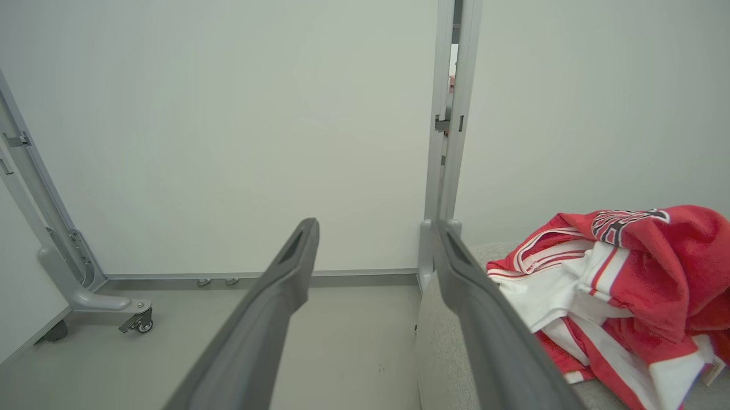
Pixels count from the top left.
Compute the depth of the spot at column 324, row 17 in camera coordinates.
0.514 metres
How far off is the spot at column 324, row 17 from the spot at column 297, row 377?
0.717 metres
Need the camera-distance difference: the spot at column 494, row 57 minus the spot at column 513, row 273.
0.207 metres
Q: distance between the spot at column 494, row 57 and the spot at column 224, row 275?
0.845 metres
